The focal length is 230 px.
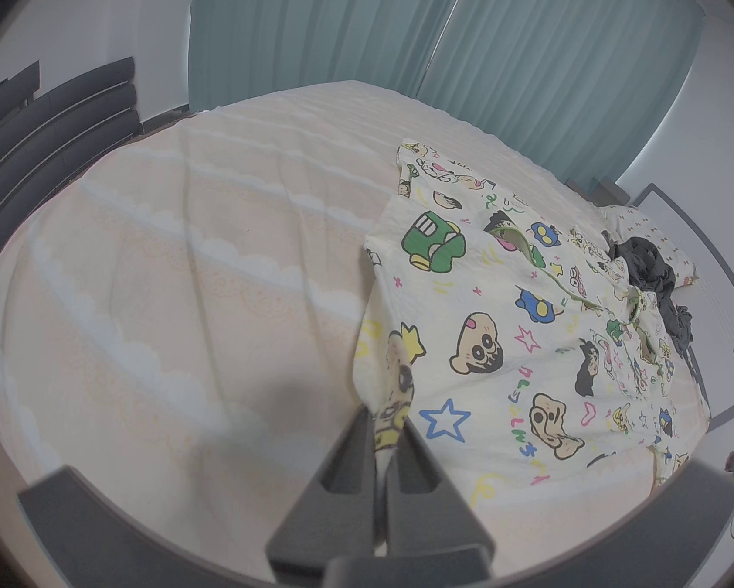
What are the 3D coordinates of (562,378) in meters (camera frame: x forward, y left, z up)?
(0.111, -0.126, -0.056)

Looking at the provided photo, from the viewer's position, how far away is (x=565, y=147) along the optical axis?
100.8 cm

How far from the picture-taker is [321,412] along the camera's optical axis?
88 millimetres

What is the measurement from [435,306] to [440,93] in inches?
59.44

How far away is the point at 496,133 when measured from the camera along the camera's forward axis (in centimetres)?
108.8

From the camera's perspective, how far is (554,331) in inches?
5.47

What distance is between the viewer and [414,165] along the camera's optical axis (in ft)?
0.83

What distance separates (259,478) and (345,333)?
0.07 m

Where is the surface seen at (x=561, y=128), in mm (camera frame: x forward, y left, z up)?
(926, -1240, 1061)

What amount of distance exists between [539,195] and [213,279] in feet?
2.24

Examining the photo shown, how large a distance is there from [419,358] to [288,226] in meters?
0.12

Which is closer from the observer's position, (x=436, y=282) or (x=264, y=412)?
(x=264, y=412)

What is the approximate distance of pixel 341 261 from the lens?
142mm

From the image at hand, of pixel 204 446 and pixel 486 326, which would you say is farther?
pixel 486 326

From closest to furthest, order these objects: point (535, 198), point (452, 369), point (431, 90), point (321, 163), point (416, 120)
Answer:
point (452, 369)
point (321, 163)
point (535, 198)
point (416, 120)
point (431, 90)

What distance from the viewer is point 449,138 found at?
19.43 inches

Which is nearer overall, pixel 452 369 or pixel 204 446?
pixel 204 446

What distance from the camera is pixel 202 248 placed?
0.390ft

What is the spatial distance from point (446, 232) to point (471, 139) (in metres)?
0.72

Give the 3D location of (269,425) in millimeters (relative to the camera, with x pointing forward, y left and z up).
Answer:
(80, 40, -53)

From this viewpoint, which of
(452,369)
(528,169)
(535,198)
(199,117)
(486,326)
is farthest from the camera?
(528,169)

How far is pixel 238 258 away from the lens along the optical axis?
122 millimetres
